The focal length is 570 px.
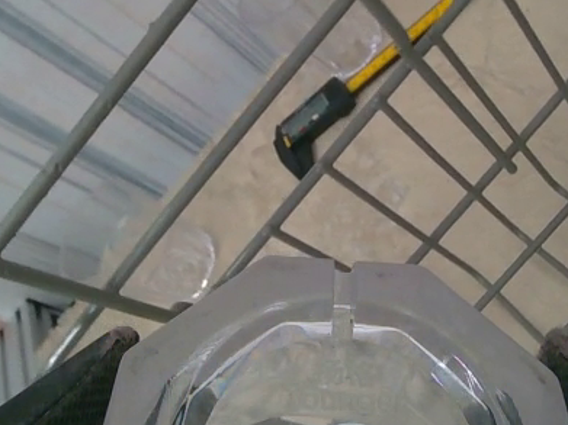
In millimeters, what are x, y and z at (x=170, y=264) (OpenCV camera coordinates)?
(-95, 44, 501)

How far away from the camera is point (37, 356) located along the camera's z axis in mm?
589

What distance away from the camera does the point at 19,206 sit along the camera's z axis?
15.3 centimetres

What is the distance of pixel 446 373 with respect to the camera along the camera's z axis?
84 mm

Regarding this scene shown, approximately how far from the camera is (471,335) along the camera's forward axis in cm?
8.6

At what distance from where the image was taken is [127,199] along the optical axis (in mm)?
627

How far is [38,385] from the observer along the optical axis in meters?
0.081

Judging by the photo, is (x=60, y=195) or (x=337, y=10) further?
(x=60, y=195)

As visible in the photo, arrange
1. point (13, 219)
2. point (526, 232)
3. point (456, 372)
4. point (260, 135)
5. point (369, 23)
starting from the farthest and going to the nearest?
point (260, 135)
point (369, 23)
point (526, 232)
point (13, 219)
point (456, 372)

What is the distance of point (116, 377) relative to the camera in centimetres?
8.8

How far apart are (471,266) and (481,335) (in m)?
0.246

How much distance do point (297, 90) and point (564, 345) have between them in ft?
1.392

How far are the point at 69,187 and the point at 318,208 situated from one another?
30.1cm

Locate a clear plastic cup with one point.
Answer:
(333, 393)

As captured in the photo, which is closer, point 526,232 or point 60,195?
point 526,232

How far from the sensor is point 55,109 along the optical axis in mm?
545

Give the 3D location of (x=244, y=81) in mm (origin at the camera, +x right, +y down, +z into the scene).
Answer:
(-41, -139, 603)
